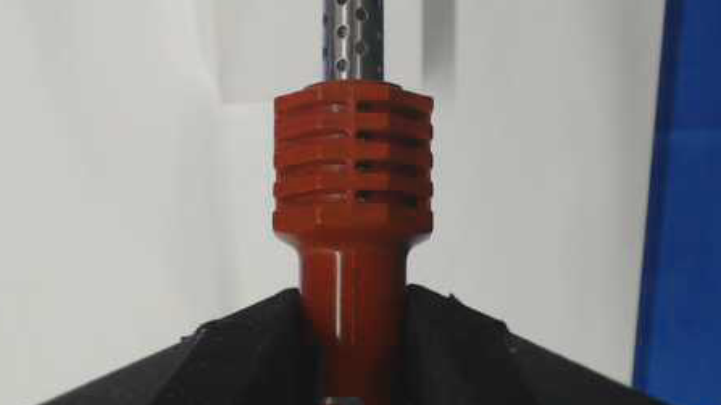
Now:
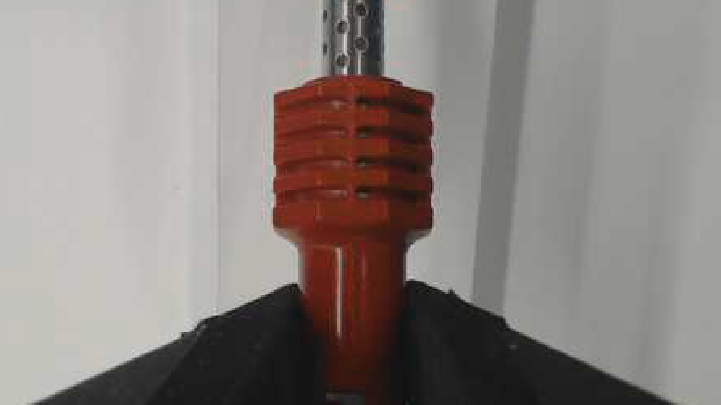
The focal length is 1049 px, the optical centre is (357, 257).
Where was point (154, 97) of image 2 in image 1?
out of view
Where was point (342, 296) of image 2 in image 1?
moved
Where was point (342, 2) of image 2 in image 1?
moved
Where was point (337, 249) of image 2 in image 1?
moved
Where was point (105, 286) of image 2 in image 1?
out of view
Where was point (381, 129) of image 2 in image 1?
moved
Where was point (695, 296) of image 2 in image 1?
out of view
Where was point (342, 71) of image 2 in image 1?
moved
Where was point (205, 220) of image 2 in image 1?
out of view
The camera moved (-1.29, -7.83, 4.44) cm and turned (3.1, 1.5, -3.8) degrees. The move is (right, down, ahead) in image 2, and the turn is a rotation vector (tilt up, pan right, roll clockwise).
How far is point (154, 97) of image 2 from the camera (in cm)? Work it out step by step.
Same point in image 1: out of view, so can't triangulate
Depth ≈ 23.4 cm
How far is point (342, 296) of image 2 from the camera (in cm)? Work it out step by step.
Same point in image 1: it moved, so can't triangulate
Depth ≈ 14.7 cm
